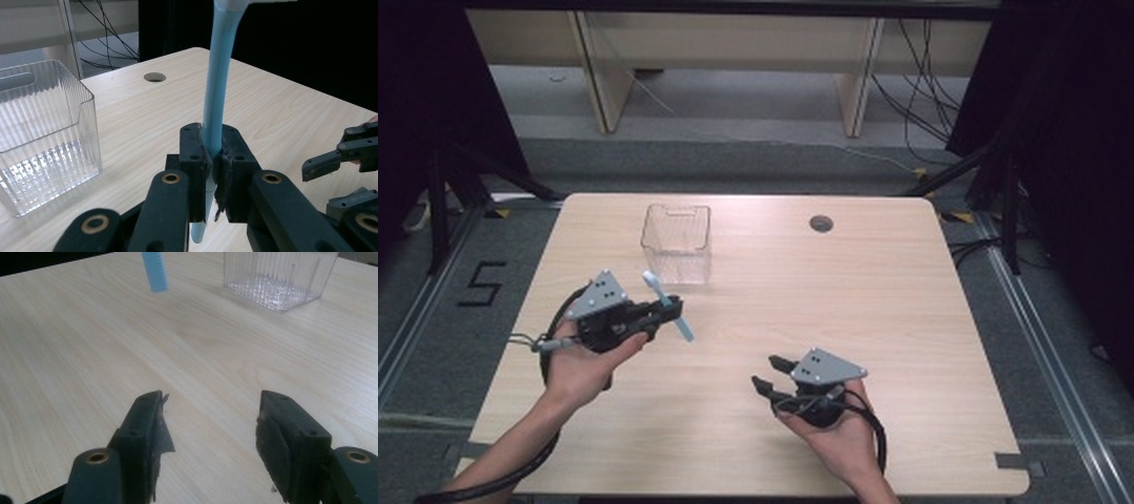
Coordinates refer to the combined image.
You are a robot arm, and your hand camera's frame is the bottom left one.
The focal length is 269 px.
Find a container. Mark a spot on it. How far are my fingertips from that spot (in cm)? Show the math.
Where the fingertips would meet: at (208, 414), depth ≈ 11.2 cm
Container: at (278, 273), depth ≈ 27.2 cm
Ahead = object depth - fingertip depth = 27.2 - 11.2 = 16.0 cm
Right of the fingertips ≈ 8.5 cm
Down from the fingertips ≈ -13.2 cm
Straight-line distance = sqrt(ahead^2 + right^2 + down^2) = sqrt(16.0^2 + 8.5^2 + (-13.2)^2) = 22.4 cm
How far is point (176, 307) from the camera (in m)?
0.304
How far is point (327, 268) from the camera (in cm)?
29.3
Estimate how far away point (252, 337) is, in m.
0.259
